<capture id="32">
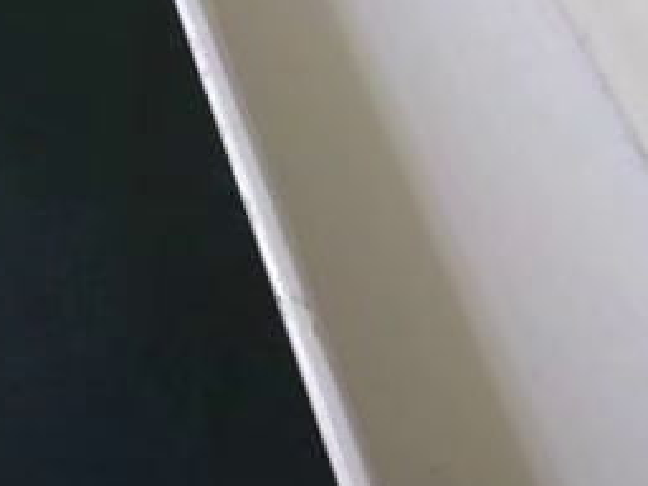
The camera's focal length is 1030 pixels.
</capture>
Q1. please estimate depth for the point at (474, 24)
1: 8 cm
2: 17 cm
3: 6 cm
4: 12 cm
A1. 2

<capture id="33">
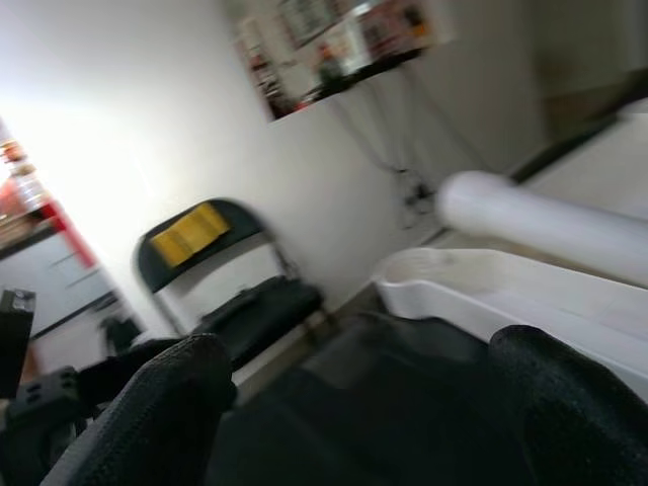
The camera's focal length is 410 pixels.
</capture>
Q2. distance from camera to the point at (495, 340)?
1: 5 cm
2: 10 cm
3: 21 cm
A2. 2

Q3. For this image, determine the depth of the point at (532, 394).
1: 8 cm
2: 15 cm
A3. 1

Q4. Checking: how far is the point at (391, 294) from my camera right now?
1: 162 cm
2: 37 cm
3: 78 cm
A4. 2

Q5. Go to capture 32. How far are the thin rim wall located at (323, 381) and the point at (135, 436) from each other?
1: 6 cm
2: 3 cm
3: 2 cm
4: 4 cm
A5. 1

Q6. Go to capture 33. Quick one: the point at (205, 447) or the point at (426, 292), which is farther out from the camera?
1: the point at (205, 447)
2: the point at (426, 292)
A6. 2

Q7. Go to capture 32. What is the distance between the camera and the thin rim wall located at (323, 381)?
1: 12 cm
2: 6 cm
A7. 1

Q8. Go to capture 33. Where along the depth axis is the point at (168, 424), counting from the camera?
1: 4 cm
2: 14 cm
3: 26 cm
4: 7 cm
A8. 4

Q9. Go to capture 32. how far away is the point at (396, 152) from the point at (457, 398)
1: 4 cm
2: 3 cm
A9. 1

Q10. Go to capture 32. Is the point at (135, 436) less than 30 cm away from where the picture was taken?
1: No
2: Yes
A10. 2

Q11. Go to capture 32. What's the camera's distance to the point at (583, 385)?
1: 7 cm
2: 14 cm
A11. 2

